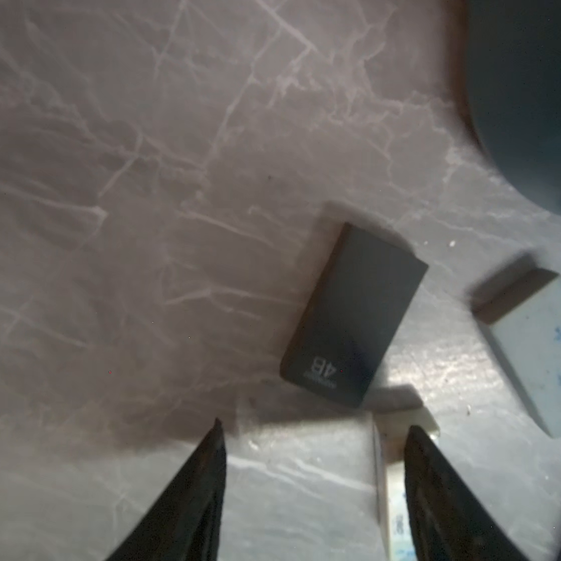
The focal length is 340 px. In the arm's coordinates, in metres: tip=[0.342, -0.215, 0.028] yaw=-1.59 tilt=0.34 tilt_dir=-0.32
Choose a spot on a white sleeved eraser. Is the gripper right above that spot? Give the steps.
White sleeved eraser: pixel (531, 321)
Spot straight below the gripper: (314, 418)
Gap right in the picture ≈ 0.061 m
Gap up in the picture ≈ 0.032 m
Picture right, in the arm's axes = (cos(yaw), sin(yaw)) = (cos(-1.59), sin(-1.59)) = (-0.019, -1.000)
Picture up, in the arm's axes = (-sin(yaw), cos(yaw)) = (1.000, -0.019)
Move = gap right × picture right + gap up × picture up = 0.061 × (-0.019, -1.000) + 0.032 × (1.000, -0.019) = (0.031, -0.062) m
Goal = tip + move = (0.342, -0.215) + (0.031, -0.062) = (0.373, -0.277) m
Length of the move = √(0.031² + (-0.062)²) = 0.069 m
Lined up (within 0.02 m)? 0.069 ≥ 0.02, so no
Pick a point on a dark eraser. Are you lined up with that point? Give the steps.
Dark eraser: pixel (370, 277)
Spot straight below the gripper: (314, 418)
Gap right in the picture ≈ 0.014 m
Gap up in the picture ≈ 0.045 m
Picture right, in the arm's axes = (cos(yaw), sin(yaw)) = (cos(-1.59), sin(-1.59)) = (-0.019, -1.000)
Picture up, in the arm's axes = (-sin(yaw), cos(yaw)) = (1.000, -0.019)
Move = gap right × picture right + gap up × picture up = 0.014 × (-0.019, -1.000) + 0.045 × (1.000, -0.019) = (0.045, -0.015) m
Goal = tip + move = (0.342, -0.215) + (0.045, -0.015) = (0.387, -0.230) m
Length of the move = √(0.045² + (-0.015)²) = 0.047 m
Lined up (within 0.02 m)? 0.047 ≥ 0.02, so no
